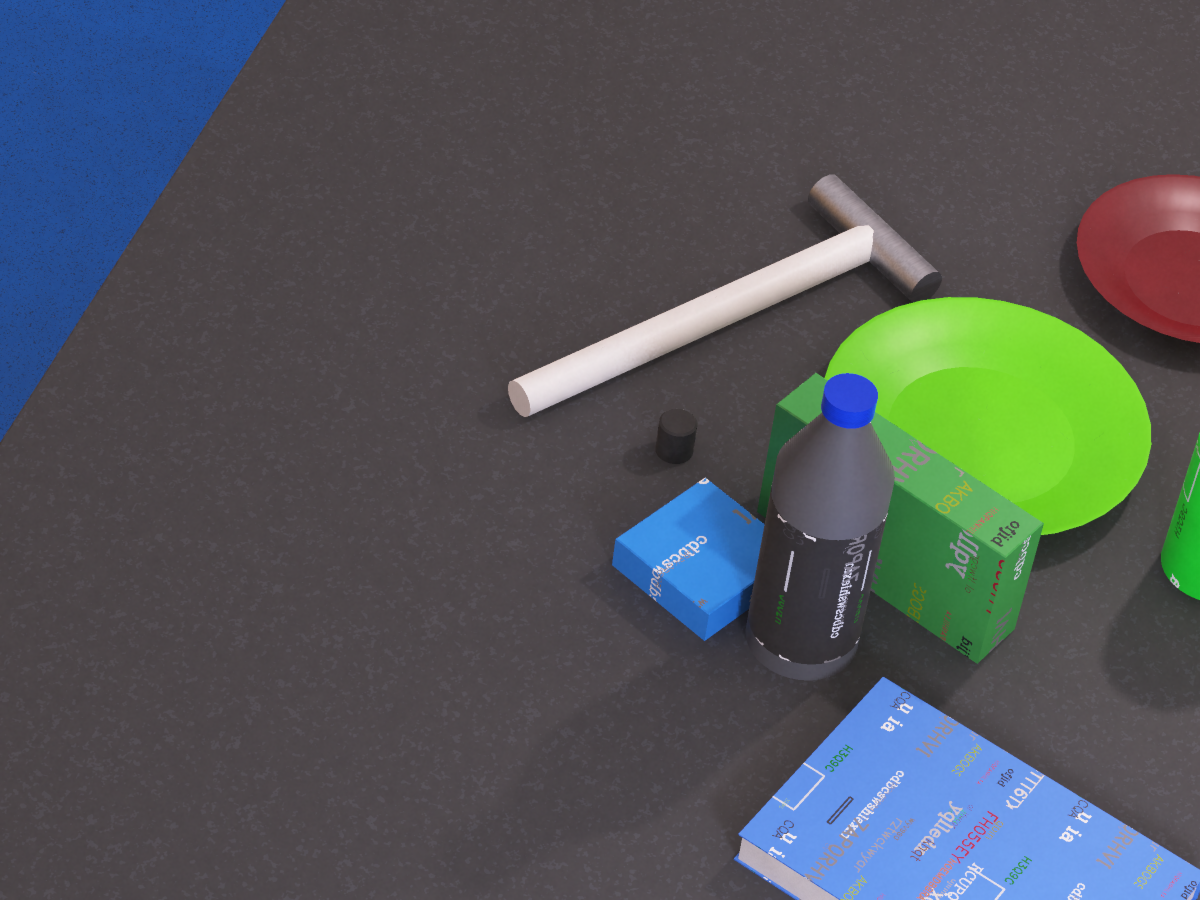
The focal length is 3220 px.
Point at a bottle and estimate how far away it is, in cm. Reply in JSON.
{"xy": [821, 537], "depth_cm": 181.3}
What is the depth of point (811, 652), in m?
1.89
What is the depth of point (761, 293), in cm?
209.6
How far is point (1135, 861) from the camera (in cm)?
180.3
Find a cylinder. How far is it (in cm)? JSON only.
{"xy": [676, 436], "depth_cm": 199.5}
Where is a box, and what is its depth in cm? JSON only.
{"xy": [695, 557], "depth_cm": 192.9}
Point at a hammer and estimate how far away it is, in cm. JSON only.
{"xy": [740, 299], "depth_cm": 208.8}
